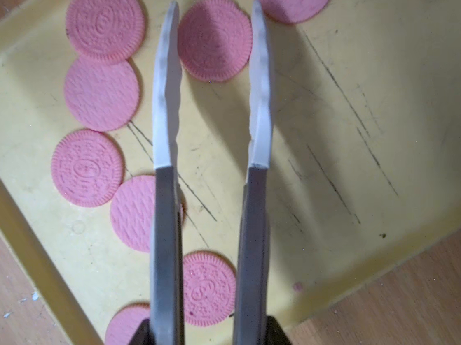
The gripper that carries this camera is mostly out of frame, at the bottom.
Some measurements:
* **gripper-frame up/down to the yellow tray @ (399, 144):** up 3.1 cm
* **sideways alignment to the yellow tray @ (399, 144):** right 11.2 cm
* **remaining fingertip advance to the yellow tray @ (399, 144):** 8.7 cm
